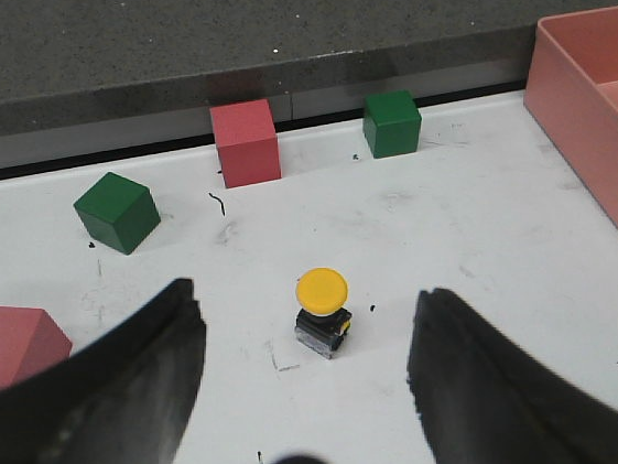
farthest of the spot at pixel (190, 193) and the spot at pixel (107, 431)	spot at pixel (190, 193)
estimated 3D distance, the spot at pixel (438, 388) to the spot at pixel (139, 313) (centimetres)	5.7
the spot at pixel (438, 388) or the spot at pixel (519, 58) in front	spot at pixel (438, 388)
